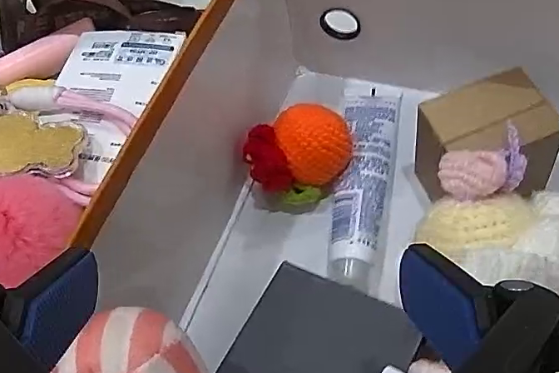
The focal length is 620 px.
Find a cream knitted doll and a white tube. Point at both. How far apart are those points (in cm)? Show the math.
Cream knitted doll: at (507, 228), depth ~ 22.1 cm
White tube: at (361, 185), depth ~ 30.8 cm
Gap in the image plane ~ 4.4 cm
Depth gap = 30.8 - 22.1 = 8.7 cm
Straight-line distance = sqrt(gap in the image plane**2 + depth gap**2) = sqrt(4.4**2 + 8.7**2) = 9.7 cm
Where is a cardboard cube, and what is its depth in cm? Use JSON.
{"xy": [485, 120], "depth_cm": 26.7}
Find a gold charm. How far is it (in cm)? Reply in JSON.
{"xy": [23, 142], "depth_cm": 31.4}
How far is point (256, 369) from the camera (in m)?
0.24
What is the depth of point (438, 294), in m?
0.12
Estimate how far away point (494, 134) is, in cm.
26.1
